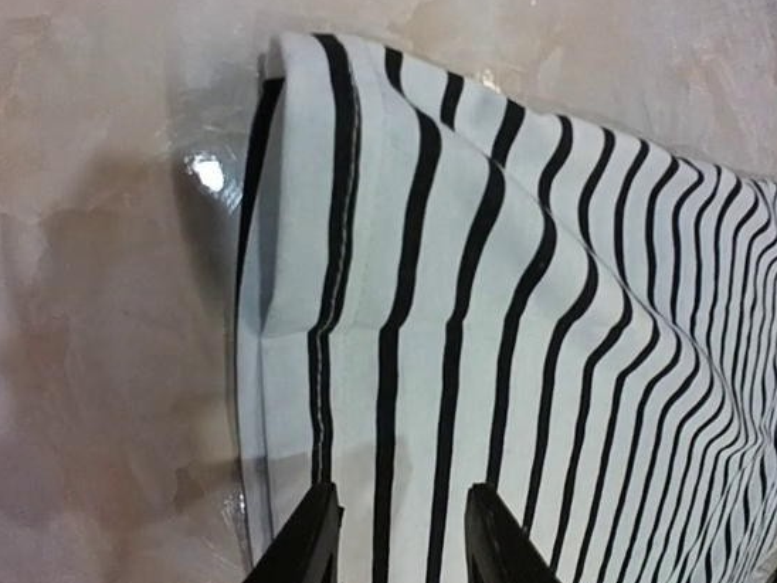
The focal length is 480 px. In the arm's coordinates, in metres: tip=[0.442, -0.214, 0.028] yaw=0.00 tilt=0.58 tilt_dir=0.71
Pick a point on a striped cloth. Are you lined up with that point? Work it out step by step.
Striped cloth: pixel (560, 312)
Spot straight below the gripper: (354, 453)
Offset right in the image ~ 0.067 m
Offset up in the image ~ 0.032 m
Image right, in the arm's axes = (cos(yaw), sin(yaw)) = (cos(0.00), sin(0.00)) = (1.000, 0.000)
Image up, in the arm's axes = (-sin(yaw), cos(yaw)) = (0.000, 1.000)
Move = offset right * image right + offset up * image up = 0.067 * (1.000, 0.000) + 0.032 * (0.000, 1.000) = (0.067, 0.032) m
Goal = tip + move = (0.442, -0.214) + (0.067, 0.032) = (0.509, -0.182) m
Length of the move = sqrt(0.067**2 + 0.032**2) = 0.074 m
Lined up (within 0.02 m)? 0.074 >= 0.02, so no
